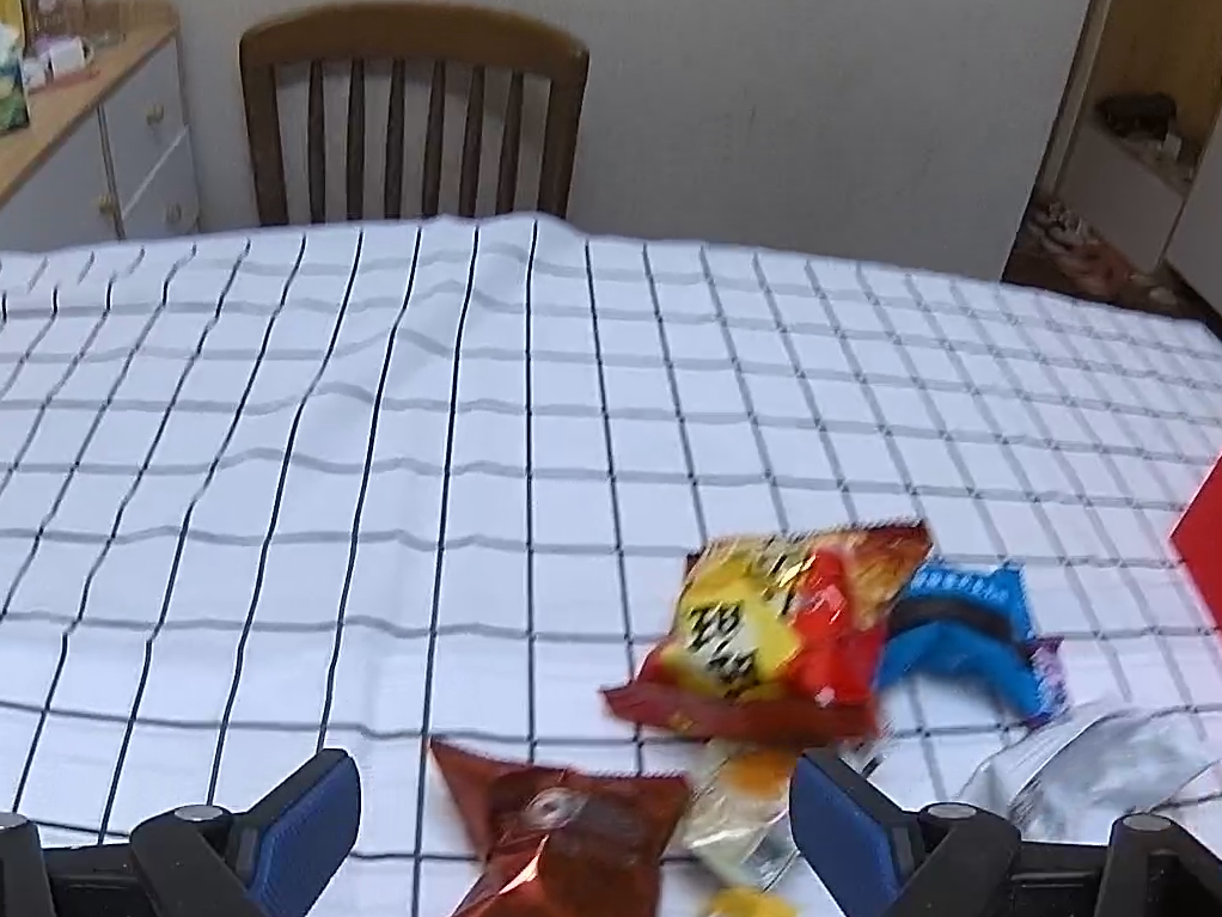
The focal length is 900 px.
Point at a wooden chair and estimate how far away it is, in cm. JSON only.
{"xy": [413, 112], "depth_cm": 102.6}
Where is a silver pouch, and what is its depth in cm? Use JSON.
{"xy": [1082, 776], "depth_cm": 28.6}
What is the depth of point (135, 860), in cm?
8.5
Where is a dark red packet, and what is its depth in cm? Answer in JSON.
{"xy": [556, 884], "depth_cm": 22.3}
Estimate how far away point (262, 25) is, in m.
0.902
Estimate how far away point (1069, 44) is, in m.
1.017
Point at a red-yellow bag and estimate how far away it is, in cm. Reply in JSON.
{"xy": [777, 633], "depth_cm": 26.8}
